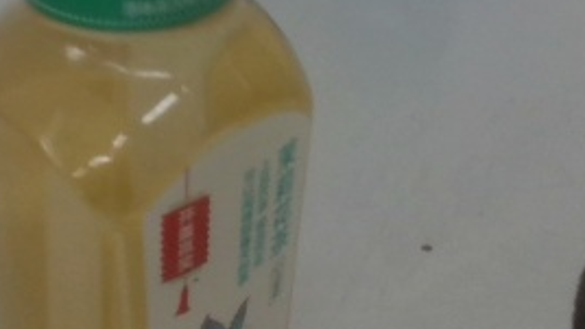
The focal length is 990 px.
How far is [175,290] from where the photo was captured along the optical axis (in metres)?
0.19

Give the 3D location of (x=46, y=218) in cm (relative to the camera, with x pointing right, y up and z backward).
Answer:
(-4.4, -1.0, -17.7)

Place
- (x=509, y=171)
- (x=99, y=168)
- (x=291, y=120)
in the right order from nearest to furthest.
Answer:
1. (x=99, y=168)
2. (x=291, y=120)
3. (x=509, y=171)

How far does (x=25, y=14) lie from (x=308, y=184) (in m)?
0.20

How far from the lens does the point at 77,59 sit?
0.17 meters

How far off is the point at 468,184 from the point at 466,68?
0.08 metres

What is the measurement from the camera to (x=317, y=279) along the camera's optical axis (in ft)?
1.08

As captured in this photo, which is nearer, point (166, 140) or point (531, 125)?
point (166, 140)

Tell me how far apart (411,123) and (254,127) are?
0.21 metres

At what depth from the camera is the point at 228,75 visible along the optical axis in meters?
0.20

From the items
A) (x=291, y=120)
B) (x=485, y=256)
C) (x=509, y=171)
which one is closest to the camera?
(x=291, y=120)

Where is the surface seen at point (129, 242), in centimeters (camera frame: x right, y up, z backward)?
(-2.9, -1.4, -17.7)

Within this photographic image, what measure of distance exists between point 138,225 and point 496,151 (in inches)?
9.39

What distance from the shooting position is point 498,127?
1.314 ft

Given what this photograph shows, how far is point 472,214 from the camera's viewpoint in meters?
0.36

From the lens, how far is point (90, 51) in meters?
0.17

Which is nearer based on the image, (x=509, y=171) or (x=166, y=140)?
(x=166, y=140)

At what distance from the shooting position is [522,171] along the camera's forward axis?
1.246 feet

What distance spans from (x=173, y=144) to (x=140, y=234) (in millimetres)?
17

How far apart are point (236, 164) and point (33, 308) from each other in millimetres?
49

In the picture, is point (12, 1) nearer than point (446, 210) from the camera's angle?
No

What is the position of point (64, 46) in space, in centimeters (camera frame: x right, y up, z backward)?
(-4.1, 2.1, -17.4)

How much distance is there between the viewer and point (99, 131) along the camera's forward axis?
0.17 meters
